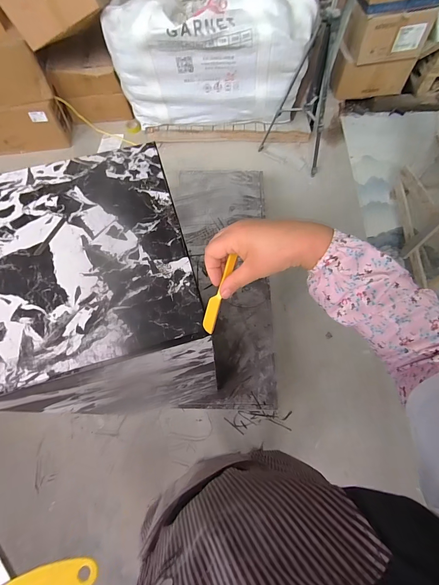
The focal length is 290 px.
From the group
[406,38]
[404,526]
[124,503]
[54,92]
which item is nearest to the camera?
[404,526]

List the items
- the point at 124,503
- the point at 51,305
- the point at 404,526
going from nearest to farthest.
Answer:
1. the point at 404,526
2. the point at 51,305
3. the point at 124,503

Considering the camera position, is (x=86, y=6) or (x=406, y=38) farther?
(x=406, y=38)

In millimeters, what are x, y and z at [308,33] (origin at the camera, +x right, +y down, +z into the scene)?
(437, -1276, 1441)

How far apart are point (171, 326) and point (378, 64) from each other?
2.189 m

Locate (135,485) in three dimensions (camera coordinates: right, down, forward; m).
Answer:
(-0.350, 0.803, 1.215)

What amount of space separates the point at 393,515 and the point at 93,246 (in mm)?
442

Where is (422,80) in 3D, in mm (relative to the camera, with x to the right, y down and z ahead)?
(1314, -1370, 1890)

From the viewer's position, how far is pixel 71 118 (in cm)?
194.0

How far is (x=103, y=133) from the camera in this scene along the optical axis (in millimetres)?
1954

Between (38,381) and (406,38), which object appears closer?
(38,381)

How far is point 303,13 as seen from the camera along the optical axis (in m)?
1.430

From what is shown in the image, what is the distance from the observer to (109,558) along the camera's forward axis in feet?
3.724

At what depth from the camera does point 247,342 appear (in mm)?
1278

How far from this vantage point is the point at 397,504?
23.2 cm

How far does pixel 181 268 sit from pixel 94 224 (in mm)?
154

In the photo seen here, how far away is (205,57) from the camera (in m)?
1.456

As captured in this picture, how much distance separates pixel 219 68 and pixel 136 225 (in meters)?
1.498

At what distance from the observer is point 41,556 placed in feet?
3.723

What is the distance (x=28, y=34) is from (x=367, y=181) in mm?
1970

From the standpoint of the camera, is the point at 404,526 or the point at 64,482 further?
the point at 64,482

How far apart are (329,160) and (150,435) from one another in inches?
77.58

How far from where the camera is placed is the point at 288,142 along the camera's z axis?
1.916 m
